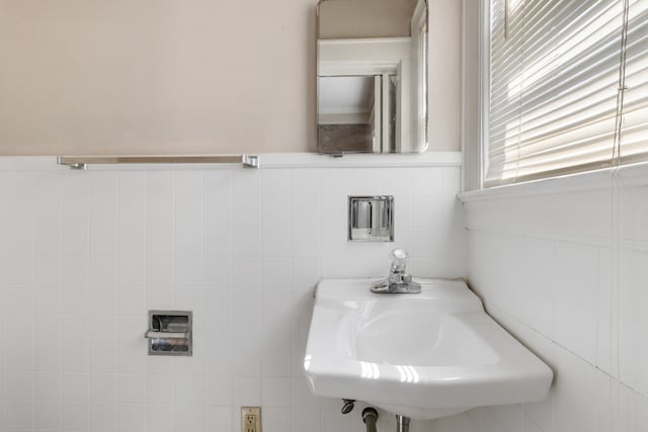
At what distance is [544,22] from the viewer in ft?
2.52

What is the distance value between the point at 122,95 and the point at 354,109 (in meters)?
0.78

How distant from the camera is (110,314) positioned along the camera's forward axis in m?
1.22

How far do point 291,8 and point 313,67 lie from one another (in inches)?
8.1

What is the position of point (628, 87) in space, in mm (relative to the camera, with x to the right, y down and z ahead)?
(436, -184, 518)

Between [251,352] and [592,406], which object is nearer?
[592,406]

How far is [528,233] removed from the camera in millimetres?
754

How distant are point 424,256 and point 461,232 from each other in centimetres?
14

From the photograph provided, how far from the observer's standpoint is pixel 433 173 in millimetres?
1172

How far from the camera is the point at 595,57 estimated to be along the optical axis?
0.61 metres

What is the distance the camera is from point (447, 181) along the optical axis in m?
1.17

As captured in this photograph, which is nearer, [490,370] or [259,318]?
[490,370]

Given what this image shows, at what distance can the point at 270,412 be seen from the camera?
119cm

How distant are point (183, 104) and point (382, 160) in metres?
0.68

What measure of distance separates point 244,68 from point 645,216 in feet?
3.64

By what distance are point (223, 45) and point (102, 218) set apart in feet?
2.32

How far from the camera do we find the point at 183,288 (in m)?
1.21

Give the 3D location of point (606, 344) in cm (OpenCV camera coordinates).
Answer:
(42, 19, 53)

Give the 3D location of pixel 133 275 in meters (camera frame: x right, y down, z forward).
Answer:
(-0.64, 0.20, 1.22)

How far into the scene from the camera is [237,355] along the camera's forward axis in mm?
1195

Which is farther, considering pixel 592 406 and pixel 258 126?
pixel 258 126
